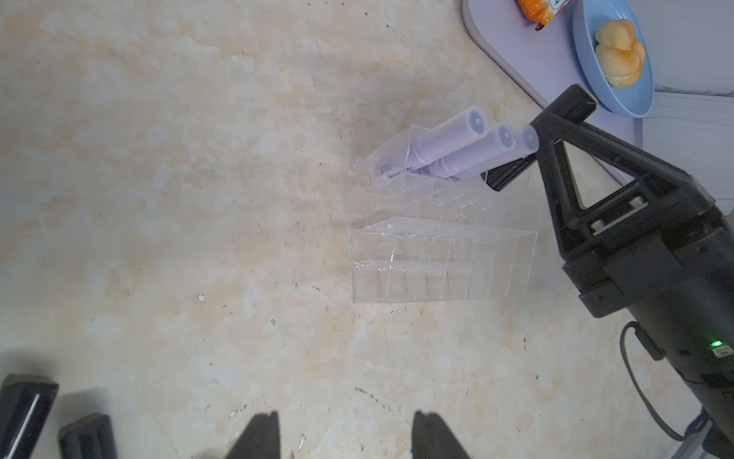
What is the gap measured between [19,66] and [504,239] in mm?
371

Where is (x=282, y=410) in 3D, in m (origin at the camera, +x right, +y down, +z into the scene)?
(-0.051, 0.101, 0.214)

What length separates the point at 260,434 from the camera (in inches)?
3.20

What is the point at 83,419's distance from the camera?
15.4cm

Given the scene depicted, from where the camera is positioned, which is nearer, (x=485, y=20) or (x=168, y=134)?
(x=168, y=134)

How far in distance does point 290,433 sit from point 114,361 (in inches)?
4.15

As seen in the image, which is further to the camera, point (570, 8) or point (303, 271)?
point (570, 8)

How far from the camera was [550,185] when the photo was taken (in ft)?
0.73

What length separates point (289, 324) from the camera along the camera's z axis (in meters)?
0.22

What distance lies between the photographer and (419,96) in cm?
32.3

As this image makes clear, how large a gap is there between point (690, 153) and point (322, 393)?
0.70 metres

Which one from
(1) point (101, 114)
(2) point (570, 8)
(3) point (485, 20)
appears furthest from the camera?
(2) point (570, 8)

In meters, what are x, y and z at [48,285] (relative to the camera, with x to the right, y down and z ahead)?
(-0.149, 0.024, 0.156)

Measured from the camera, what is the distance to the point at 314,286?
0.779 feet

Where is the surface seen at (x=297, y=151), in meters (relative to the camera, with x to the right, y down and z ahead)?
(-0.048, -0.050, 0.243)

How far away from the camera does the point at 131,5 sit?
0.19 metres

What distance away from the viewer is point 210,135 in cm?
21.0

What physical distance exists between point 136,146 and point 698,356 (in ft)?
0.99

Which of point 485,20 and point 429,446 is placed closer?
point 429,446

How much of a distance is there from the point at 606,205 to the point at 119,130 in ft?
0.85

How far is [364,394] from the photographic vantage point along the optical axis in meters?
0.25

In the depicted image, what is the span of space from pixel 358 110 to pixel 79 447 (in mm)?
249

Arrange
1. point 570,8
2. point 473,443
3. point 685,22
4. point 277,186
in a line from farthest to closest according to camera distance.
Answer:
point 685,22
point 570,8
point 473,443
point 277,186
